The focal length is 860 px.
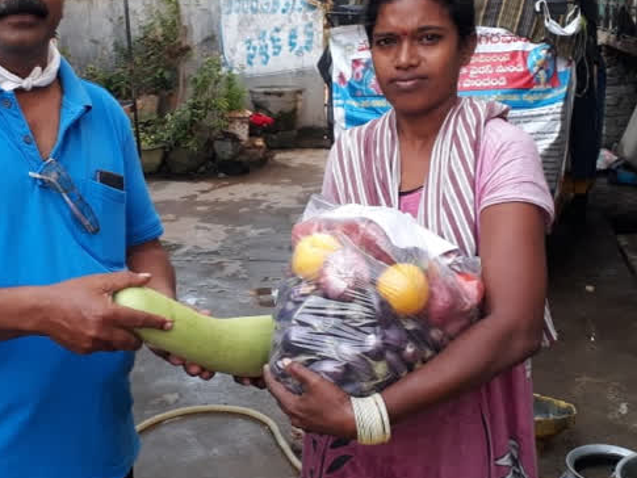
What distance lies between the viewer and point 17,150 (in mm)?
1470

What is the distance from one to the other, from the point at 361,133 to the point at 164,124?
8639 mm

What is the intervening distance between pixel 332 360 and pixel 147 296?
0.34m

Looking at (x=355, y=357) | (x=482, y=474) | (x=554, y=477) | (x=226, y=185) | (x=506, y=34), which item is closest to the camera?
(x=355, y=357)

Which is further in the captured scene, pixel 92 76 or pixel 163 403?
pixel 92 76

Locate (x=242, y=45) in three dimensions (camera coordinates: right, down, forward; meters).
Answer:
(-1.02, -2.60, 11.41)

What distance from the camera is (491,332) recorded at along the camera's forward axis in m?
1.43

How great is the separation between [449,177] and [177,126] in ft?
28.1

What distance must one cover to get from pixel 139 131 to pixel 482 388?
8.74 meters

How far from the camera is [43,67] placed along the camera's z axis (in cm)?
160

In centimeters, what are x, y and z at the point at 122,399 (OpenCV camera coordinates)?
(-39, 32, 170)

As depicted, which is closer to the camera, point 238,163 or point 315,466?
point 315,466

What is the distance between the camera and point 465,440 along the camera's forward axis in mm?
1601

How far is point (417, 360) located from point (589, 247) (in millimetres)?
5781

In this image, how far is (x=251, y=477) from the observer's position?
3624mm

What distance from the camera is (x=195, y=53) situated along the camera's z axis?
37.4 feet

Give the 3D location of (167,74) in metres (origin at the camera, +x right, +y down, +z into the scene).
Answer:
(-1.98, -2.16, 11.09)

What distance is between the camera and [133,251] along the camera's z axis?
1.90 m

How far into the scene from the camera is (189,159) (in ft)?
32.6

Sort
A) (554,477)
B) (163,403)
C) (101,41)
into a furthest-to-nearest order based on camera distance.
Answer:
(101,41) > (163,403) > (554,477)

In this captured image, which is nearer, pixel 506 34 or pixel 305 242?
pixel 305 242

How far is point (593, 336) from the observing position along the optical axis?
16.9 feet

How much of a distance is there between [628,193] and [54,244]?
25.1 ft
